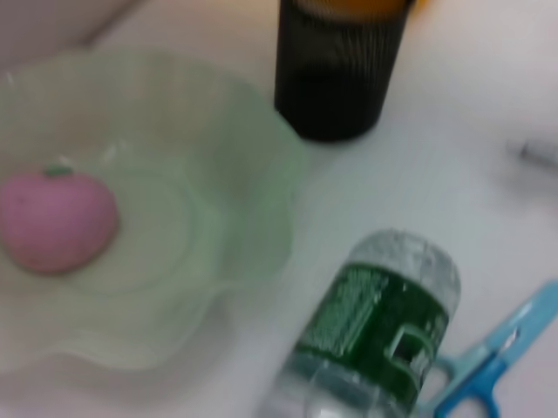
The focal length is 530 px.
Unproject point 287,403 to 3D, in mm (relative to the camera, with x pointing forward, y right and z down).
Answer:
(236, 6, 85)

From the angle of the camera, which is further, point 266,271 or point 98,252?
point 98,252

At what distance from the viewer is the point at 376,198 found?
1.157 feet

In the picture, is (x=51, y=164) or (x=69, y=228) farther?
(x=51, y=164)

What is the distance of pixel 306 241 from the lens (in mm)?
332

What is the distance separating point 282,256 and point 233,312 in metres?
0.051

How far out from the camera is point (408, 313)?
0.803 feet

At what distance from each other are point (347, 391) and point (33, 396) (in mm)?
164

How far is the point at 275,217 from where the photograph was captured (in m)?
0.292

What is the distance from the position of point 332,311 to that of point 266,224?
6.7cm

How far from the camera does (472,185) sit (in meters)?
0.359

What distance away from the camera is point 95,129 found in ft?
1.199

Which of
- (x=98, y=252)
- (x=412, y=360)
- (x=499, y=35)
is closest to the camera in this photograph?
(x=412, y=360)

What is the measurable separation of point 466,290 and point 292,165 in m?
0.126

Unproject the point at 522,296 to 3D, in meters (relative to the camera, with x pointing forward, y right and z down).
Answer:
(0.311, 0.145, 0.050)

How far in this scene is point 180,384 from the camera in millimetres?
281

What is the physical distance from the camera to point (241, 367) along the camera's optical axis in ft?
0.938

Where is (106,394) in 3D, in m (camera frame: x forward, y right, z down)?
(0.278, -0.086, 0.096)

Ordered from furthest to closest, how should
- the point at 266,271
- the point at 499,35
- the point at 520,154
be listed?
the point at 499,35 → the point at 520,154 → the point at 266,271

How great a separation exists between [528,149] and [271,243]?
0.670 feet

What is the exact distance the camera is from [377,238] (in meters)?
0.278

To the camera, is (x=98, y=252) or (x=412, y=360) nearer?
(x=412, y=360)

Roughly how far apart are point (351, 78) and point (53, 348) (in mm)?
227
